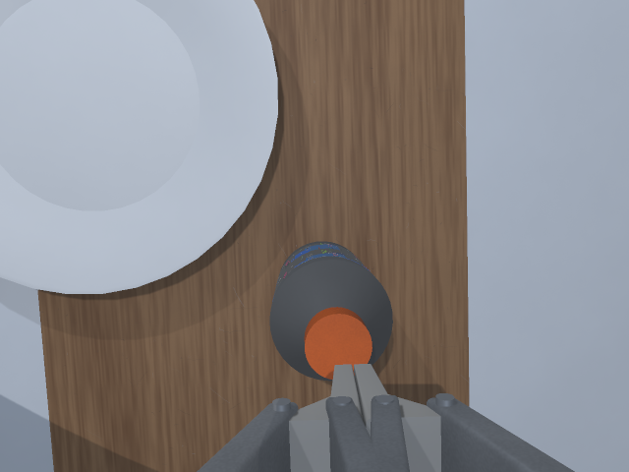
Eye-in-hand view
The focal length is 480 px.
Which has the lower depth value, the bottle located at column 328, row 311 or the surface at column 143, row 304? the bottle located at column 328, row 311
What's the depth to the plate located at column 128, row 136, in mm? ~342 millimeters
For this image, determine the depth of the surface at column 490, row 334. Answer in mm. ~367 millimeters
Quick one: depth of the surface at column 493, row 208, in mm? ~359 millimeters
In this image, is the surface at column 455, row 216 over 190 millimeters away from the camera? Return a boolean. true
